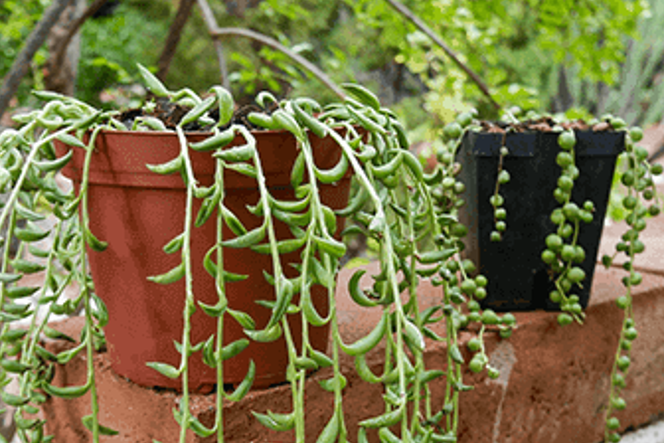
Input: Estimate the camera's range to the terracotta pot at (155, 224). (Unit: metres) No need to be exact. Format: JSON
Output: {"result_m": 0.54}
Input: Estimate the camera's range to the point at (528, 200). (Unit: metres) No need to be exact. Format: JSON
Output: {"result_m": 0.69}
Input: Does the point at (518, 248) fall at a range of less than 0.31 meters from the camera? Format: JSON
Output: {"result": false}
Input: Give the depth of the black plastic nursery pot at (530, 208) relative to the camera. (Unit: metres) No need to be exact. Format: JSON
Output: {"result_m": 0.69}
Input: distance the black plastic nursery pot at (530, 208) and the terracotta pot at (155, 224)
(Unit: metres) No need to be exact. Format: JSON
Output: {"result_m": 0.26}
